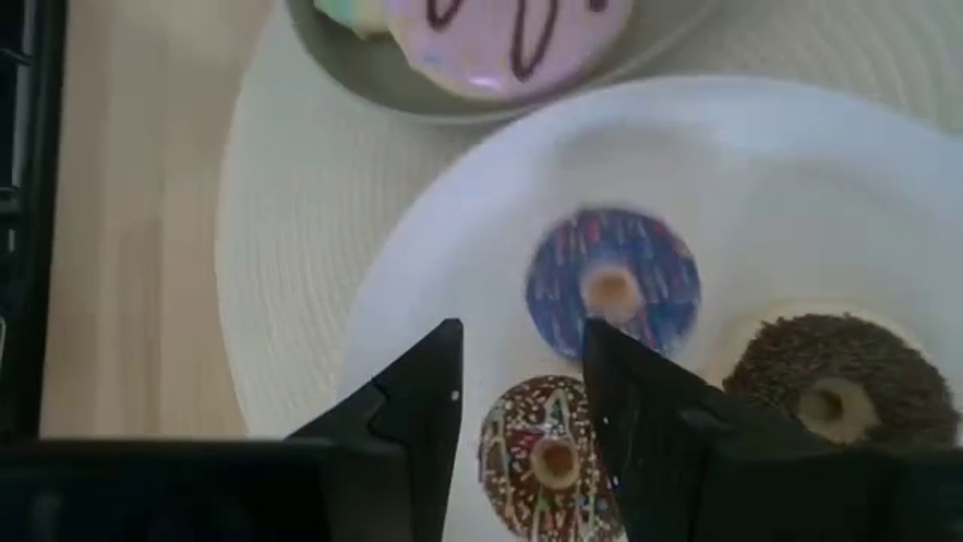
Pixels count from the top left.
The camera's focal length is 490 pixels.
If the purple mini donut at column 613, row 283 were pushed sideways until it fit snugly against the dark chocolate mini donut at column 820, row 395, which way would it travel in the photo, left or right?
right

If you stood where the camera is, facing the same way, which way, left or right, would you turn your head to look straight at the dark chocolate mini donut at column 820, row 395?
right

